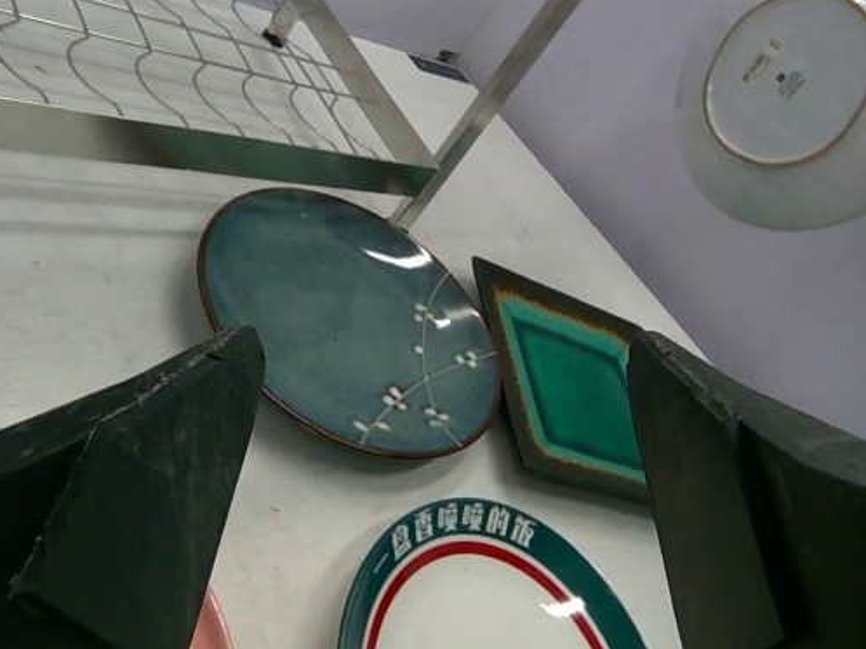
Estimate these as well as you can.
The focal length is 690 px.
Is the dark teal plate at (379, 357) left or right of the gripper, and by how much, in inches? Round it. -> left: 2 in
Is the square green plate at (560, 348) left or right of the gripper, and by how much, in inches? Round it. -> right: 3 in
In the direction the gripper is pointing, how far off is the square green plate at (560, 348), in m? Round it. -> about 0.23 m
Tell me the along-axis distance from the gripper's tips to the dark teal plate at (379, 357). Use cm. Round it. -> about 15 cm
